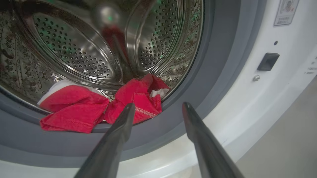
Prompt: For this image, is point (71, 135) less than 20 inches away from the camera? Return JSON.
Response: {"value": true}

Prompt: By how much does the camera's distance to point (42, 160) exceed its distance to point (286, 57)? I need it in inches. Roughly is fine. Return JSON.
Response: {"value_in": 1}

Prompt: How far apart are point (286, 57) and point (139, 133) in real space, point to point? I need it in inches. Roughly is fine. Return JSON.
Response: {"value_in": 9}

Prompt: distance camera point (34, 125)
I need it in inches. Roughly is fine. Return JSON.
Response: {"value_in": 7}

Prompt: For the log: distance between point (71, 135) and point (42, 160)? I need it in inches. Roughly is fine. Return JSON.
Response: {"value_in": 2}

